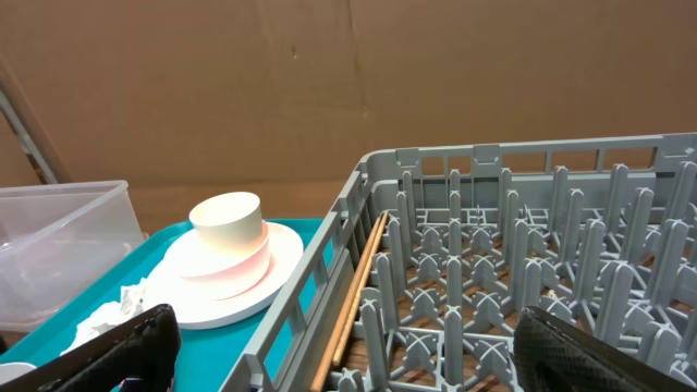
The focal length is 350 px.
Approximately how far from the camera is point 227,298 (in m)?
0.37

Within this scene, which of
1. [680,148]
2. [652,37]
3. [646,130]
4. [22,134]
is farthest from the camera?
[22,134]

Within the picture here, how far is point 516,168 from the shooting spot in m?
0.43

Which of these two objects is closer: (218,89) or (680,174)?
(680,174)

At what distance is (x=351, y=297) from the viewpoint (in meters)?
0.33

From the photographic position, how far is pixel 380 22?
1.731 feet

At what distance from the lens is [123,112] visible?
73.9 cm

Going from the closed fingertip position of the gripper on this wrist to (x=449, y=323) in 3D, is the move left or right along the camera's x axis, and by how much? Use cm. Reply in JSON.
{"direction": "right", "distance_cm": 6.1}

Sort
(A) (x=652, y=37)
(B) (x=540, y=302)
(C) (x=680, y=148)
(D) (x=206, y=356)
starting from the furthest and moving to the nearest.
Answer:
(A) (x=652, y=37)
(C) (x=680, y=148)
(D) (x=206, y=356)
(B) (x=540, y=302)

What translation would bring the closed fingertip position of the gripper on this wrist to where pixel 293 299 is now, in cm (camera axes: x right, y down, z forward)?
(-3.5, 3.6, 14.4)

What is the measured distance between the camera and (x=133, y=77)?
0.69m

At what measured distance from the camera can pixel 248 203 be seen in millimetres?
402

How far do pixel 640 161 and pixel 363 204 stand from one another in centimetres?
43.4

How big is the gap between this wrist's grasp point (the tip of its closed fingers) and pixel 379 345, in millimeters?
159

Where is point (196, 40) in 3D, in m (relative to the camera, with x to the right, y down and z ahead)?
(-0.262, -0.271, 0.619)

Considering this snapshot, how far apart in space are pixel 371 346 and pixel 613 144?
0.34 metres

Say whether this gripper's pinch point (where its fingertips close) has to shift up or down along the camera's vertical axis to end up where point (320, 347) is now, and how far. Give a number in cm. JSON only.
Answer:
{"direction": "down", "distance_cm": 8.3}

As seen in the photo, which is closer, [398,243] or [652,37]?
[398,243]

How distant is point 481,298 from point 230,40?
55.9 centimetres

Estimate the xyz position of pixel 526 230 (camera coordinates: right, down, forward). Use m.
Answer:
(0.146, 0.029, 0.283)

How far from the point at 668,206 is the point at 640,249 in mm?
97

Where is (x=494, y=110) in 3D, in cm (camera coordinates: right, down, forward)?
(23.0, -12.9, 54.1)

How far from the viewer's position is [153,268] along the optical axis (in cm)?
48.0

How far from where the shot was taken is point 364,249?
15.81 inches

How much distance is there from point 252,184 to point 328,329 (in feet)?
1.57

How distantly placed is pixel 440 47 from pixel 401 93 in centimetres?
8.8
